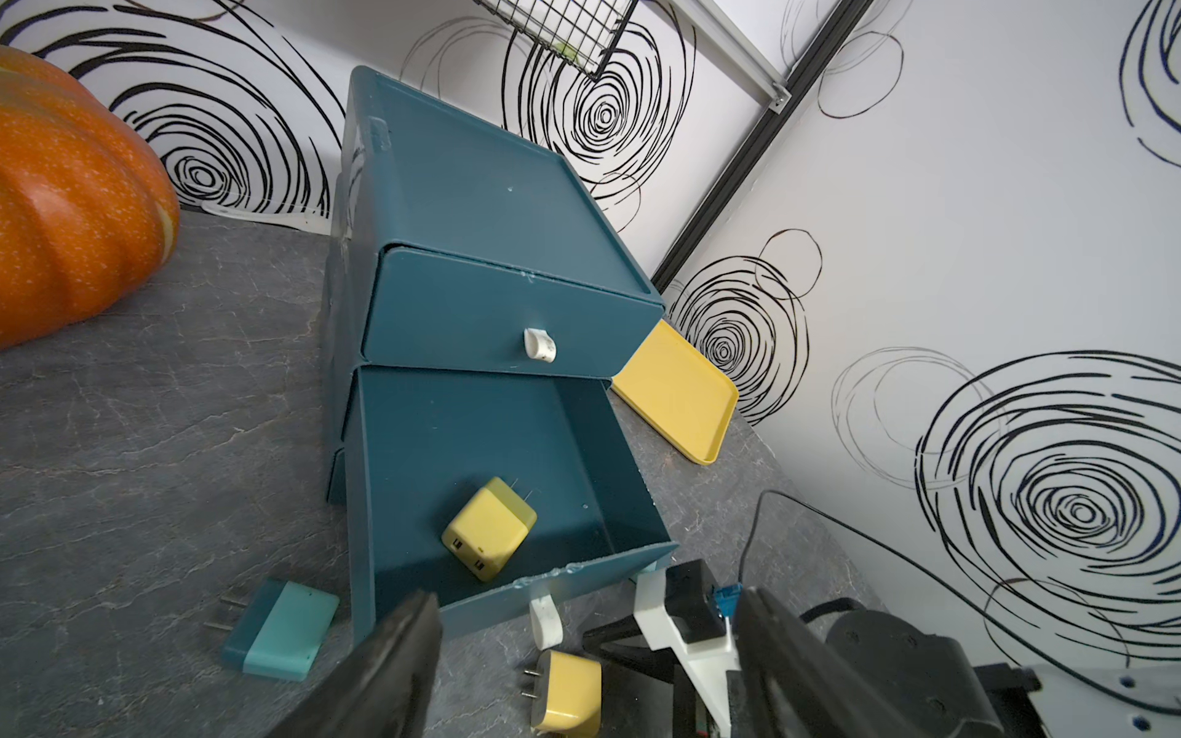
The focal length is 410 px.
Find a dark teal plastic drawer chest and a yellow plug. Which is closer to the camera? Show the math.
Dark teal plastic drawer chest: pixel (477, 249), depth ~ 21.7 cm
Yellow plug: pixel (486, 534), depth ~ 25.1 cm
Depths: 21.7 < 25.1
Closer: dark teal plastic drawer chest
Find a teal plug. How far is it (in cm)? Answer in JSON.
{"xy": [277, 636], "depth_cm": 23.2}
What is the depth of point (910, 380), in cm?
61.1
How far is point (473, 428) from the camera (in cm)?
32.3
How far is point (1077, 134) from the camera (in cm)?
49.1
